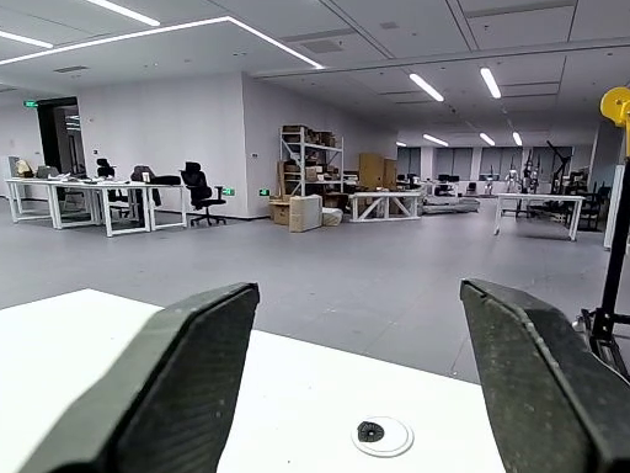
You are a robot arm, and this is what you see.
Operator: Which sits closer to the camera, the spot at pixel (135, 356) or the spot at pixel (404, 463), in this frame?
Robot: the spot at pixel (135, 356)
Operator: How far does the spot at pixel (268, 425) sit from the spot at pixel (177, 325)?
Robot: around 33 cm
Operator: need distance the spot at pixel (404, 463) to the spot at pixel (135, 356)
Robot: around 31 cm
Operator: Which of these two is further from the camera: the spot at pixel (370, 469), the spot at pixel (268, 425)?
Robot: the spot at pixel (268, 425)
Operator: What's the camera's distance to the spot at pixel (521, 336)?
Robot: around 6 cm
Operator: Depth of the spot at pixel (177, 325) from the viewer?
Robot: around 7 cm
